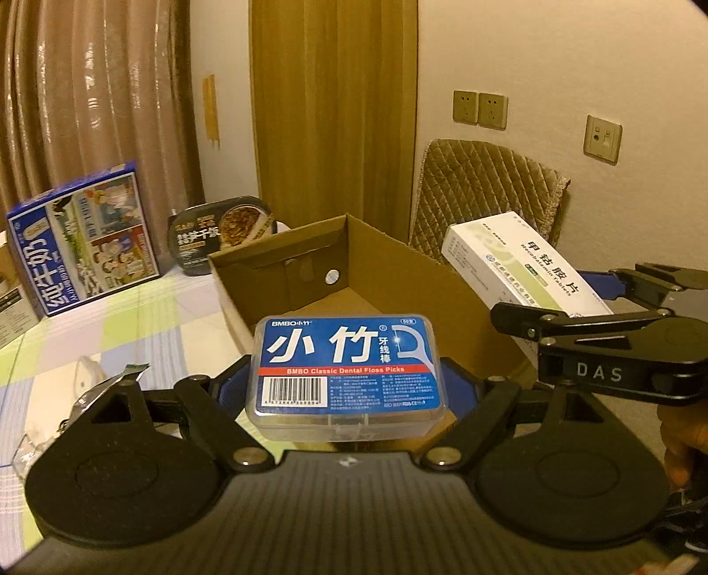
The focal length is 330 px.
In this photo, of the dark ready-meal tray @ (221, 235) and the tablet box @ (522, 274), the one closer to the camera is the tablet box.
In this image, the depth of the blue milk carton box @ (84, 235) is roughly 43.8 cm.
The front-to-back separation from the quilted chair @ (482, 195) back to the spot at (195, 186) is 61.3 cm.
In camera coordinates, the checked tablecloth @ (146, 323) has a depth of 45.5 cm.
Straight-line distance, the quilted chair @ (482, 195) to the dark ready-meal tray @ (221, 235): 59.0 cm.
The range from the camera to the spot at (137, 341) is 42.1 cm.
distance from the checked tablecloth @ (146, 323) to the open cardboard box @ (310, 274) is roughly 27.9 cm
